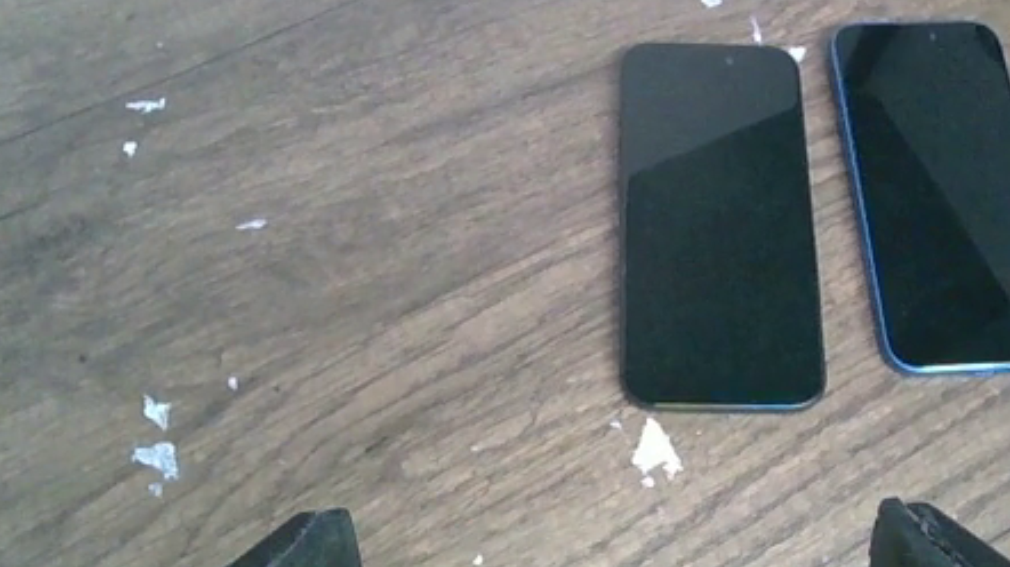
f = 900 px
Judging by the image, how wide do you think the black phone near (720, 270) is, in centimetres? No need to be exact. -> About 7 cm.
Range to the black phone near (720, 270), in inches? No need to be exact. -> The black phone near (720, 270) sits about 13 in away.
